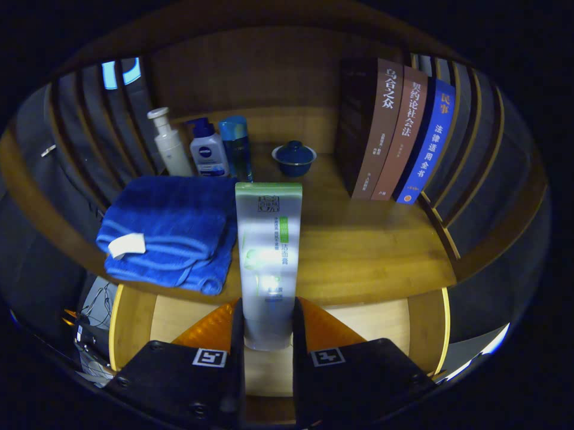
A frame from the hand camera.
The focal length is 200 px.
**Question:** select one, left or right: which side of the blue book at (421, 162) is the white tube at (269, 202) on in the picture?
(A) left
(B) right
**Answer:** (A) left

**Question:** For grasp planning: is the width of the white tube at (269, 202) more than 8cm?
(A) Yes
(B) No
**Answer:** (B) No

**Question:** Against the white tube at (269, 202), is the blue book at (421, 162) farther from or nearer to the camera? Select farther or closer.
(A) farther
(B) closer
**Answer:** (A) farther

